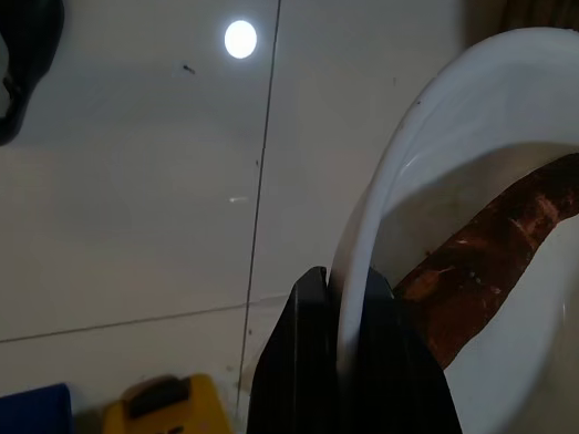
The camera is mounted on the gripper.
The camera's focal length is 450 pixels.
far object point [243, 55] vs point [496, 354]:
point [243, 55]
the fragile white bowl at [564, 301] z distance from camera:
166 millimetres
depth reading for point [258, 99]:
655 millimetres
depth at point [442, 95]:
96 millimetres
point [493, 130] distance from viewpoint:
131 millimetres
deeper of point [474, 154] and point [534, 370]:
point [534, 370]
straight-line distance point [534, 370] to point [243, 55]:
560 millimetres
